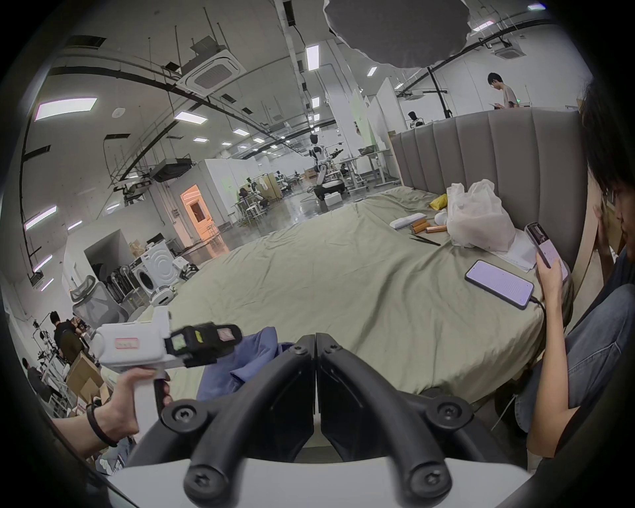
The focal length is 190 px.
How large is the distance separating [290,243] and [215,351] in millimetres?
761

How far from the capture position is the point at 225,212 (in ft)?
21.790

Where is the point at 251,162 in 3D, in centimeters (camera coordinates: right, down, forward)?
(-268.1, -373.7, 674.2)

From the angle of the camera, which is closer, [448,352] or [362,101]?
[448,352]

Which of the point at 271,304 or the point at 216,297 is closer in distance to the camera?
the point at 271,304

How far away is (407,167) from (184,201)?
8284mm

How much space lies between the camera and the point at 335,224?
959mm

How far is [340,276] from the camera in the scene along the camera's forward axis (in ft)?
1.761

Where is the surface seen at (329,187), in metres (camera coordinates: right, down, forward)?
(0.271, -1.497, 4.000)

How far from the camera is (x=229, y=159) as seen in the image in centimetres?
665.8

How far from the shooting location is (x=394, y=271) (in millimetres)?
462

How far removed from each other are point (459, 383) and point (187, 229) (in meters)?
8.824

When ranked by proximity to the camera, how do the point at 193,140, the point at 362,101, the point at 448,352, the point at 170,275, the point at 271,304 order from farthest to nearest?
the point at 193,140 > the point at 362,101 > the point at 170,275 > the point at 271,304 > the point at 448,352

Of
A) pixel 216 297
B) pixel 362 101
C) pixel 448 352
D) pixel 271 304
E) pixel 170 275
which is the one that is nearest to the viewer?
pixel 448 352

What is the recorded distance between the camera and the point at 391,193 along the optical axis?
1.059m

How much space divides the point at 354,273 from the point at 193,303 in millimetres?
748

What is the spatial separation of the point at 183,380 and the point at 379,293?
1.866 ft

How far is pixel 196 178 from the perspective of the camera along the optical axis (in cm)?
608.7

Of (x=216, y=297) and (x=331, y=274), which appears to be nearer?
(x=331, y=274)

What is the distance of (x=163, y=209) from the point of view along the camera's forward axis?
5859mm

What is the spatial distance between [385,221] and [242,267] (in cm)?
70.9

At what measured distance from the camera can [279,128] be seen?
641.4 centimetres

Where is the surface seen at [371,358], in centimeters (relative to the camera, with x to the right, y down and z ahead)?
(9.3, 18.0, 28.4)
